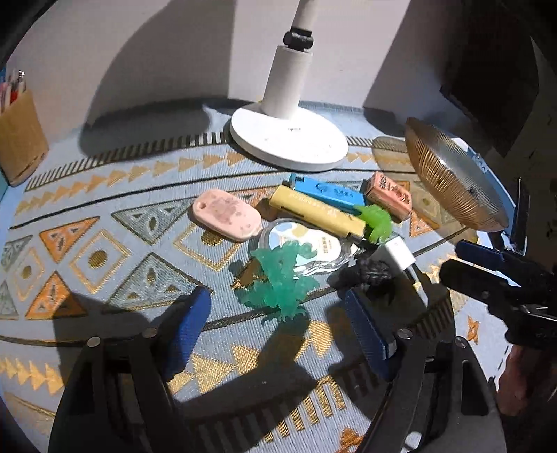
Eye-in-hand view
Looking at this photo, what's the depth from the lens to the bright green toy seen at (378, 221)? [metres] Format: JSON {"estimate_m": 0.174}
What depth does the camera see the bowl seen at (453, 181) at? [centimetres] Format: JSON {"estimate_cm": 19.6}
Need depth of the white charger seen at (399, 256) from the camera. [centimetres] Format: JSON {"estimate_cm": 15.3}
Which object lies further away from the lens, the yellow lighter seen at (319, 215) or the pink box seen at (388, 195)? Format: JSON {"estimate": "pink box"}
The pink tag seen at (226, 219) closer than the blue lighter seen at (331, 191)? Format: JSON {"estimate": true}
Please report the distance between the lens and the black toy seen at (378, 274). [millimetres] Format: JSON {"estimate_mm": 145}
